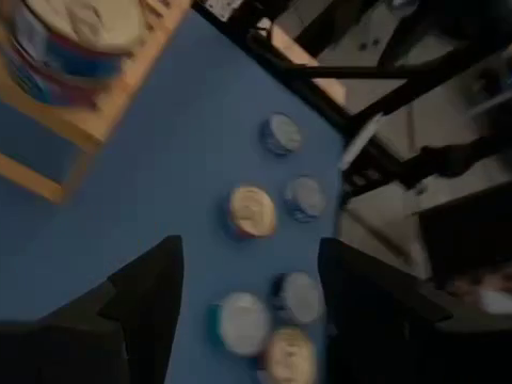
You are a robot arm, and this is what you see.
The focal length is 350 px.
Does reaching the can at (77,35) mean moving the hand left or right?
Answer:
Left.
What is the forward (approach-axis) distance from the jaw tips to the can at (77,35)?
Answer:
0.137 m.
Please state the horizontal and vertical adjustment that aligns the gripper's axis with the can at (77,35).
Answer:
Left: 0.102 m, up: 0.076 m.
